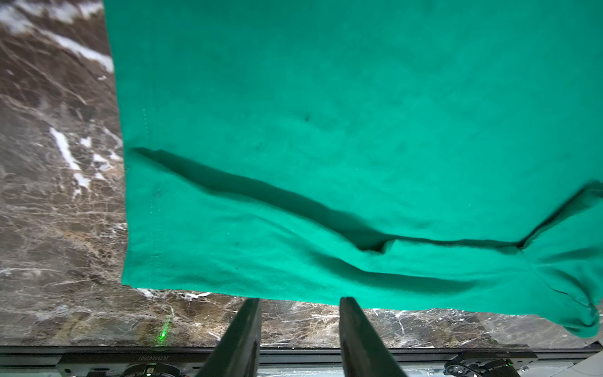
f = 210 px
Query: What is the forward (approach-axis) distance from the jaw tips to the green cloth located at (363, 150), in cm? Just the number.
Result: 8.2
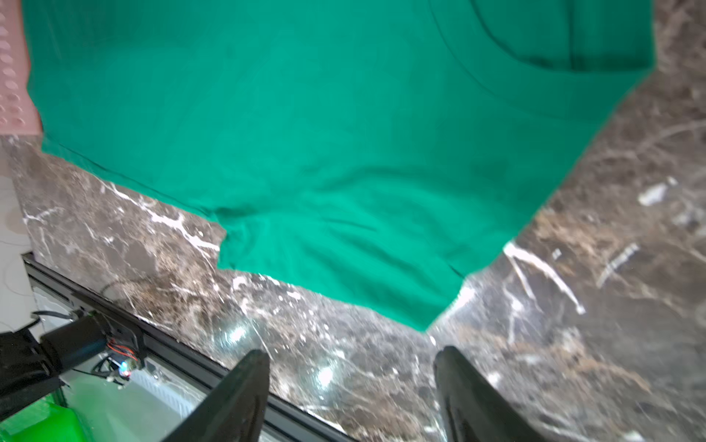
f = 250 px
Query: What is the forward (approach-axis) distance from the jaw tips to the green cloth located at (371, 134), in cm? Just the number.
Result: 11.5
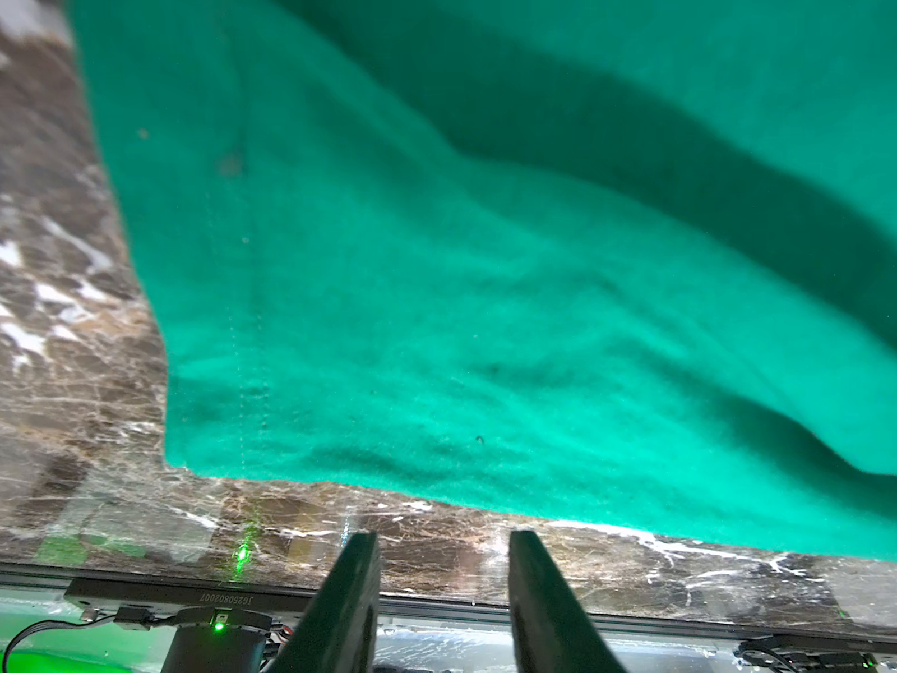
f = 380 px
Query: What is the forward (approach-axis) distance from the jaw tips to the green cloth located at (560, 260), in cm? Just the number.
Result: 1.1
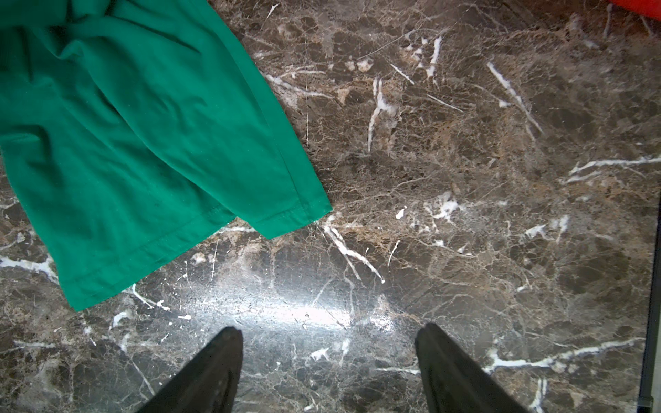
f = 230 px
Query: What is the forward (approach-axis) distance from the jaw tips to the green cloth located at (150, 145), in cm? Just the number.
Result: 17.3
